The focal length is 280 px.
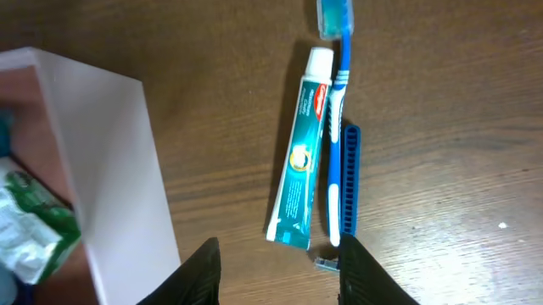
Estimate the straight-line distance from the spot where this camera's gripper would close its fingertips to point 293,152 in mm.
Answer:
109

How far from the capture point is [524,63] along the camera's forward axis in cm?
20.1

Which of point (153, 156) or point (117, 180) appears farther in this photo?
point (153, 156)

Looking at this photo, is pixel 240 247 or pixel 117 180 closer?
pixel 117 180

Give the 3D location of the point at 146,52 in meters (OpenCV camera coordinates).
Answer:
(-0.096, -0.077, 0.214)

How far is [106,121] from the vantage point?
161mm

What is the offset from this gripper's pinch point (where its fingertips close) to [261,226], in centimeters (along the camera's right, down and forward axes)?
(-0.6, 2.6, 12.6)

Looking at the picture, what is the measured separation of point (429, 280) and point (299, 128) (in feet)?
0.534

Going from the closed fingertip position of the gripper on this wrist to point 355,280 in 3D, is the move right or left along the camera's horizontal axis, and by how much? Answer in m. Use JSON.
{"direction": "right", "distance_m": 0.023}

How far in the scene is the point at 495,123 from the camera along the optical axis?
20.5 centimetres

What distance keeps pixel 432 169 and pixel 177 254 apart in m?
0.212

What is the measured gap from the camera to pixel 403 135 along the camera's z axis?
0.209 m

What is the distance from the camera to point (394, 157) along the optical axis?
0.210m

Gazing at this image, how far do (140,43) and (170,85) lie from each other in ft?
0.130

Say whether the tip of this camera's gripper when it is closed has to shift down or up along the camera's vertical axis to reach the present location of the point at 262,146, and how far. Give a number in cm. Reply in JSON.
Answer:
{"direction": "up", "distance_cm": 3.8}

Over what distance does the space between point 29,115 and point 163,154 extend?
11.4 centimetres

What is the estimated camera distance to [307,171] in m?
0.197

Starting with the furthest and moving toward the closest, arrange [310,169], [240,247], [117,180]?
[240,247], [310,169], [117,180]

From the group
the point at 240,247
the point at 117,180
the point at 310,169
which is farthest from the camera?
the point at 240,247

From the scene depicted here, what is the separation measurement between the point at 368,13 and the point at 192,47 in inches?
5.33

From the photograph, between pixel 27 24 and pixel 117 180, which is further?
pixel 27 24

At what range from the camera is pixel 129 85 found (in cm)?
19.8

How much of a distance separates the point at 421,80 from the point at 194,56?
17.2 centimetres

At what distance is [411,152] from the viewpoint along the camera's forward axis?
0.209m

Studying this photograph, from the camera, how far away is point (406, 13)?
20.2 cm

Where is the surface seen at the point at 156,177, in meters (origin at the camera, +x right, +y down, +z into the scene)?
(-0.086, 0.020, 0.210)

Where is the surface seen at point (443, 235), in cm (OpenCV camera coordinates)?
(13.7, 6.6, 21.5)
